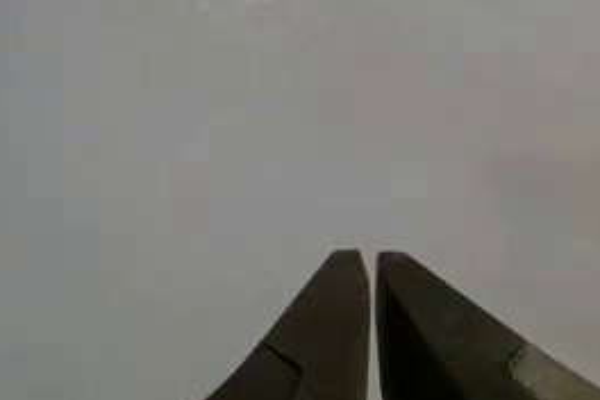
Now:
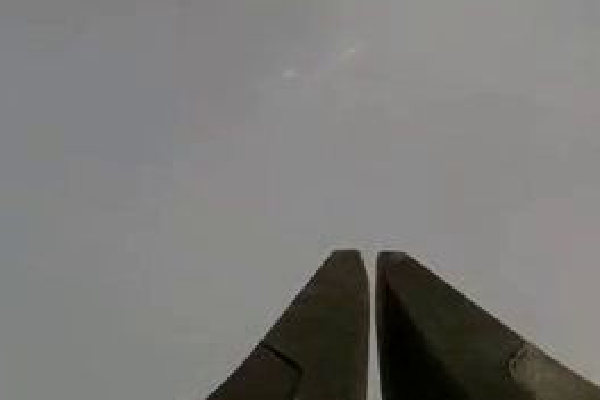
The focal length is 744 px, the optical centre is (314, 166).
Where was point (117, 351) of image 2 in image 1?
[22, 204]
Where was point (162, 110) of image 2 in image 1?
[83, 18]
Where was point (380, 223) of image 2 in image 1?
[259, 136]
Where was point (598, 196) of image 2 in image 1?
[444, 140]
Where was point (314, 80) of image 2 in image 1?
[220, 13]
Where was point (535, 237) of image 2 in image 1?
[385, 164]
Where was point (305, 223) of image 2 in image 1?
[195, 127]
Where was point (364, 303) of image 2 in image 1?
on the gripper
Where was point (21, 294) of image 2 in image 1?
out of view
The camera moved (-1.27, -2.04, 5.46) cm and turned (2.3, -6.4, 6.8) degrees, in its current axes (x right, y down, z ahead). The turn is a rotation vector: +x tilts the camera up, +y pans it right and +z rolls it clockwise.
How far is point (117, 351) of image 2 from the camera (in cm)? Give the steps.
In image 1: (22, 204)
Lens distortion: small
Corrected for the turn = (22, 204) rotated by (-2.3, 6.4, -6.8) degrees = (121, 261)
Parallax in y = 261 − 351 = -90 px
Pixels from centre = 261 − 166 = 95 px
Depth = (focal length × move down − pixels from centre × move ahead) / parallax = (744 × (-2.04) − 95 × 5.46) / (-90) = (-1517.76 − 518.7) / (-90) = -2036.46 / (-90) = 22.6 cm
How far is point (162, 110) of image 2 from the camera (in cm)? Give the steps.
In image 1: (83, 18)
Lens distortion: small
Corrected for the turn = (83, 18) rotated by (-2.3, 6.4, -6.8) degrees = (159, 75)
Parallax in y = 75 − 110 = -35 px
Pixels from centre = 75 − 166 = -91 px
Depth = (focal length × move down − pixels from centre × move ahead) / parallax = (744 × (-2.04) − (-91) × 5.46) / (-35) = (-1517.76 − (-496.86)) / (-35) = -1020.9 / (-35) = 29.2 cm
